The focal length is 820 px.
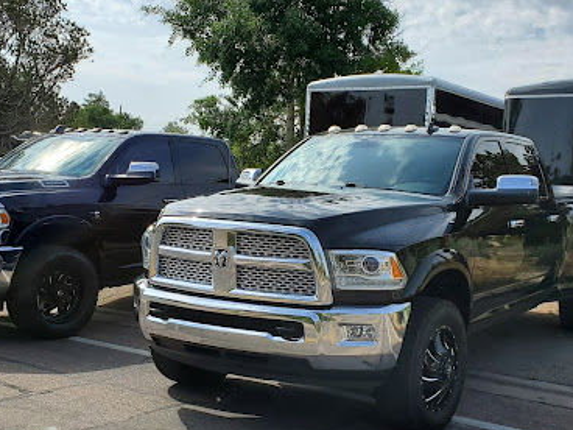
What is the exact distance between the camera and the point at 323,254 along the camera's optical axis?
15.8ft

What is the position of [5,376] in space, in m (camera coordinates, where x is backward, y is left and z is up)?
(-6.40, 2.15, -1.24)

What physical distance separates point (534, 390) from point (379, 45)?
591 inches

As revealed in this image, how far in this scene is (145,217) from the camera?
356 inches

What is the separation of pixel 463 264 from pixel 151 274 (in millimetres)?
2149

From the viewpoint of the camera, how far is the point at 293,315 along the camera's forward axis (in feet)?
15.8

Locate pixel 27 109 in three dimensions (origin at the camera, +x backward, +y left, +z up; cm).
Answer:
(-2906, 894, 363)

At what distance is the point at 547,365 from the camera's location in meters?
7.33

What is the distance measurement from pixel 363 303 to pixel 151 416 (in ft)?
5.51

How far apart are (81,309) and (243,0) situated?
1261 cm

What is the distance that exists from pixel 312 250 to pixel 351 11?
50.8ft

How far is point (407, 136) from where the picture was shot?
21.6 feet

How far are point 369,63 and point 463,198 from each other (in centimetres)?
1447

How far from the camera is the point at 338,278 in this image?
191 inches

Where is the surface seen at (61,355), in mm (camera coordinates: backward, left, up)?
(-7226, 1950, -1226)

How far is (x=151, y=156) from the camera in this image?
9.39 metres

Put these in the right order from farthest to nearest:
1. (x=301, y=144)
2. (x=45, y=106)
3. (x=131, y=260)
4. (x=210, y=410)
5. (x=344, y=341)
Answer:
1. (x=45, y=106)
2. (x=131, y=260)
3. (x=301, y=144)
4. (x=210, y=410)
5. (x=344, y=341)

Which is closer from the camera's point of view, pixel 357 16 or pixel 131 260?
pixel 131 260

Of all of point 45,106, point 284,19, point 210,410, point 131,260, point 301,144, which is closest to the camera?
point 210,410

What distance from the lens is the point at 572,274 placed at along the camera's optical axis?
7.89m

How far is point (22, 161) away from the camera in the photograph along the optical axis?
30.7 ft

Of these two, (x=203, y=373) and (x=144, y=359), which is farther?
(x=144, y=359)

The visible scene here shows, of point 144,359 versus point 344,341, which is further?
point 144,359
